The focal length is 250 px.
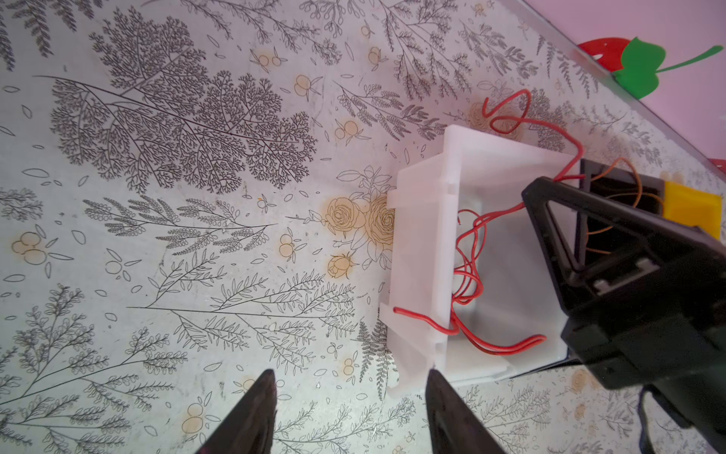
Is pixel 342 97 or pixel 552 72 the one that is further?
pixel 552 72

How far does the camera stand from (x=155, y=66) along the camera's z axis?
0.16 m

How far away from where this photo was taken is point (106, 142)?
157 mm

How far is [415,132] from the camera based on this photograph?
230 millimetres

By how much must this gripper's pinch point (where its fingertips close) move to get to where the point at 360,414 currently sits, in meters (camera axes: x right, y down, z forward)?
(0.008, 0.094, 0.128)

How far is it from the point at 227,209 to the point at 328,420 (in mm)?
178

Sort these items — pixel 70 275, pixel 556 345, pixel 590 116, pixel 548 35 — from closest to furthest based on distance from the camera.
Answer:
pixel 70 275, pixel 556 345, pixel 548 35, pixel 590 116

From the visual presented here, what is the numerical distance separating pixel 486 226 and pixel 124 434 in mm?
316

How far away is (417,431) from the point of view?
0.798 ft

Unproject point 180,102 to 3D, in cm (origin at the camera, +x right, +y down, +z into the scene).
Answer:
(-11.4, -8.5, 16.9)

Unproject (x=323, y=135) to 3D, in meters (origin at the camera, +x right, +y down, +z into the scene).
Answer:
(-0.024, -0.077, 0.202)

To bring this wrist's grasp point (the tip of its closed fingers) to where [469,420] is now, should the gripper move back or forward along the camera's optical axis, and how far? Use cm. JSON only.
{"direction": "back", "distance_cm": 2.6}

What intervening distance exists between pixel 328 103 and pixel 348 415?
24.4 cm

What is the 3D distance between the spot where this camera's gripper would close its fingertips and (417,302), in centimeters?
8.9

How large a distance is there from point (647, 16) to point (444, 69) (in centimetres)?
25.6

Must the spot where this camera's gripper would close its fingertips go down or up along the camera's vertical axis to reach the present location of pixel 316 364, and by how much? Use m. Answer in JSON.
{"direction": "down", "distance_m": 0.045}

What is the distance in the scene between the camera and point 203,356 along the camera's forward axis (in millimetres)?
179

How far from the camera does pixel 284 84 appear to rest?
19.1 centimetres

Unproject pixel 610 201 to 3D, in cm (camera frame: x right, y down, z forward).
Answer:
(14.4, -1.9, 14.1)

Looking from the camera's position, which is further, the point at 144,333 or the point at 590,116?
the point at 590,116

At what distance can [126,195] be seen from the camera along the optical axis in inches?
6.35

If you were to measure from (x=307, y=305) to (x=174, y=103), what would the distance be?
0.16 m

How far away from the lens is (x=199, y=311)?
0.18 metres

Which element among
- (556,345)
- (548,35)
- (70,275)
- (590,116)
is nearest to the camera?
(70,275)

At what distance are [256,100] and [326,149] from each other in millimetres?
59

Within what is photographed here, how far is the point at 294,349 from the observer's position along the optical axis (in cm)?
20.1
